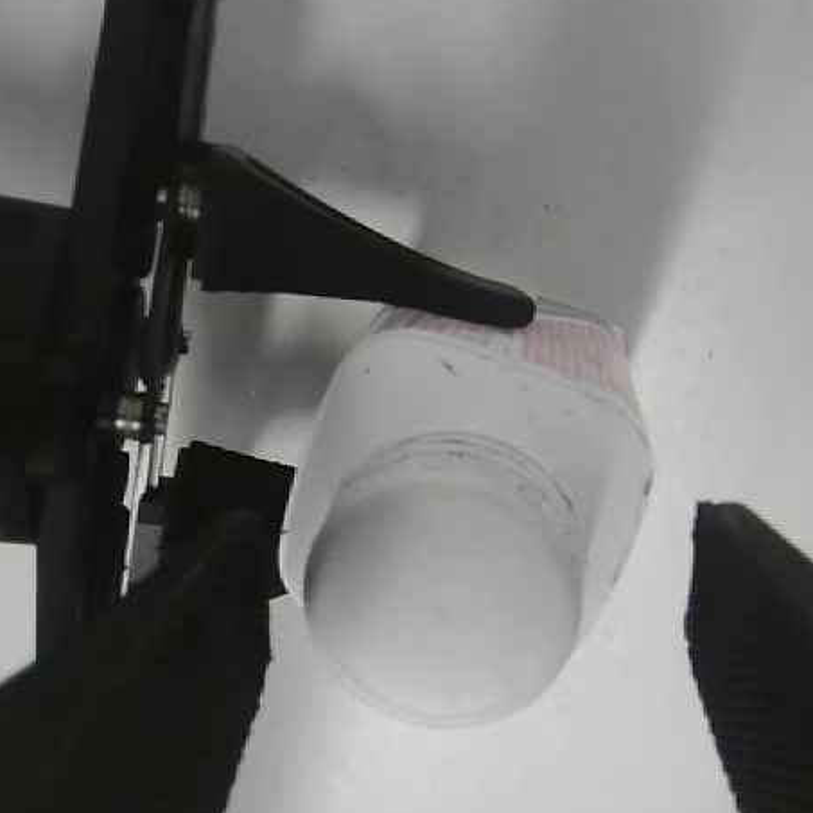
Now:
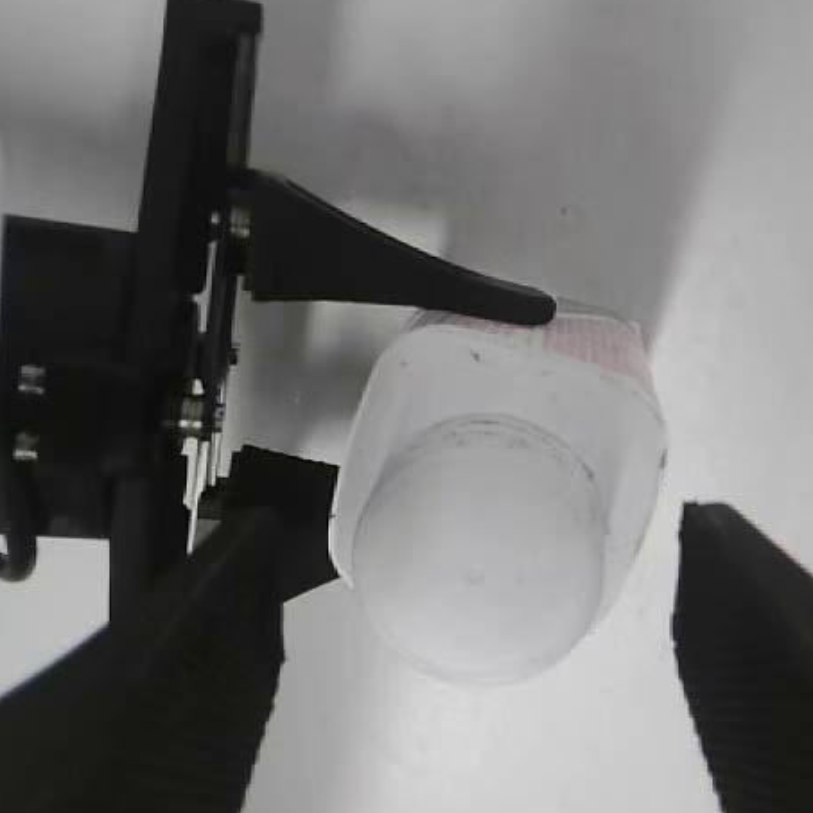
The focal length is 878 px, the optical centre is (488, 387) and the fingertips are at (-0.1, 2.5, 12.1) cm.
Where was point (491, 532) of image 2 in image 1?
[459, 570]
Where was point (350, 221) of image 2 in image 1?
[315, 205]
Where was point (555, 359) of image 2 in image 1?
[534, 373]
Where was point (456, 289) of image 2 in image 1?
[428, 286]
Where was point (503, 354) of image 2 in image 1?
[478, 365]
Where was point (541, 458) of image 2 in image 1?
[515, 484]
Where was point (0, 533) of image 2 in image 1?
out of view
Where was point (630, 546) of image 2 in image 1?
[607, 580]
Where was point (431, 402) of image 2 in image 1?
[398, 416]
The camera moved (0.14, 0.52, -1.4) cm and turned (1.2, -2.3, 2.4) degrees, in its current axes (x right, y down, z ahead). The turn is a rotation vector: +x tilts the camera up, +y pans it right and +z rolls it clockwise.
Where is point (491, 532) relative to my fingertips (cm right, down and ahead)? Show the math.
Match in image 1: (459, 570)
Lens distortion: small
Corrected for the turn = (459, 570) rotated by (-1.2, 2.3, -2.4) degrees = (502, 590)
Disparity in y = 590 - 532 = 58 px
Pixels from centre = 590 - 387 = 203 px
Depth = (focal length * move down - pixels from centre * move ahead) / disparity = (878 * 0.52 - 203 * (-1.4)) / 58 = (456.56 - (-284.2)) / 58 = 740.76 / 58 = 12.8 cm
Right of the camera = (x - centre x) * depth / focal length = (491 - 488) * 12.8 / 878 = 0.0 cm
Down from the camera = (y - centre y) * depth / focal length = (532 - 387) * 12.8 / 878 = 2.1 cm
Offset = (right, down, depth) - fingertips = (0.0, 2.1, 12.8) - (-0.1, 2.5, 12.1) = (0.1, -0.4, 0.7) cm
Between the fingers? maybe
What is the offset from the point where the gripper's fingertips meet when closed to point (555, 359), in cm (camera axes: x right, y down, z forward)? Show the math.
Match in image 1: (534, 373)
Lens distortion: small
Corrected for the turn = (534, 373) rotated by (-1.2, 2.3, -2.4) degrees = (569, 389)
Disparity in y = 389 - 359 = 30 px
Pixels from centre = 389 - 387 = 2 px
Depth = (focal length * move down - pixels from centre * move ahead) / disparity = (878 * 0.52 - 2 * (-1.4)) / 30 = (456.56 - (-2.8)) / 30 = 459.36 / 30 = 15.3 cm
Right of the camera = (x - centre x) * depth / focal length = (555 - 488) * 15.3 / 878 = 1.2 cm
Down from the camera = (y - centre y) * depth / focal length = (359 - 387) * 15.3 / 878 = -0.5 cm
Offset = (right, down, depth) - fingertips = (1.2, -0.5, 15.3) - (-0.1, 2.5, 12.1) = (1.3, -3.0, 3.2) cm
Between the fingers? no
